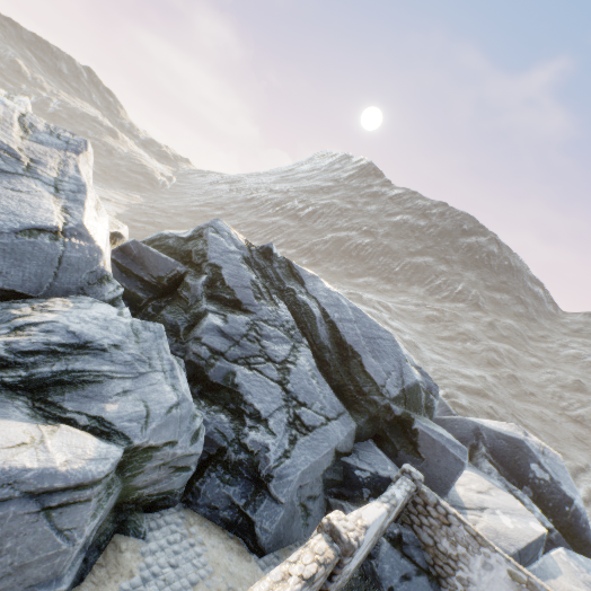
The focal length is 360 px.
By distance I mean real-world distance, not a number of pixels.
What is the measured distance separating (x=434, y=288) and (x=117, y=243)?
73001mm

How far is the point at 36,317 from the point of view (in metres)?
8.05

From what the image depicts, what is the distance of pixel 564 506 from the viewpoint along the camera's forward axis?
1695 cm

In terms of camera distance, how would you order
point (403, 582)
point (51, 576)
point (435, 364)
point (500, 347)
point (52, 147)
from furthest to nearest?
point (500, 347) → point (435, 364) → point (52, 147) → point (403, 582) → point (51, 576)

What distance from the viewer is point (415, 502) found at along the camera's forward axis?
1136cm

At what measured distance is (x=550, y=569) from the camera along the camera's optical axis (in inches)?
488

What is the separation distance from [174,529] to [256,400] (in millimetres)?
3830

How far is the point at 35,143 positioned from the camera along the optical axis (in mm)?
12295

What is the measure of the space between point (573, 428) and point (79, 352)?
57408mm

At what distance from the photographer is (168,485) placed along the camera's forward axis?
8401mm

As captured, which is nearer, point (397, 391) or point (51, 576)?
point (51, 576)

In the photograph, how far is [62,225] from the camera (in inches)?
387

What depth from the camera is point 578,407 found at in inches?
2029

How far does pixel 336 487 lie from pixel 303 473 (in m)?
3.17

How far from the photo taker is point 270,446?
9.93 meters

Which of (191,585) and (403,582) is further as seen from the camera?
(403,582)

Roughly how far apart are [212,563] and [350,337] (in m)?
9.54

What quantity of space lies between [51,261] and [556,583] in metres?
18.3

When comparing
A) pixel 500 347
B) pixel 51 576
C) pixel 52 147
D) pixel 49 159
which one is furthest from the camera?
pixel 500 347

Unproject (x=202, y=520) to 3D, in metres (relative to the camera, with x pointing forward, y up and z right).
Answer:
(9.17, -5.94, -2.46)

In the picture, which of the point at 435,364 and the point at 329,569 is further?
the point at 435,364

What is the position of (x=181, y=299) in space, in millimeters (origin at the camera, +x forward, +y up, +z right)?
(14350, -196, -4662)

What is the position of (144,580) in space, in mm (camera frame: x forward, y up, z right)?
(6889, -5738, -3033)
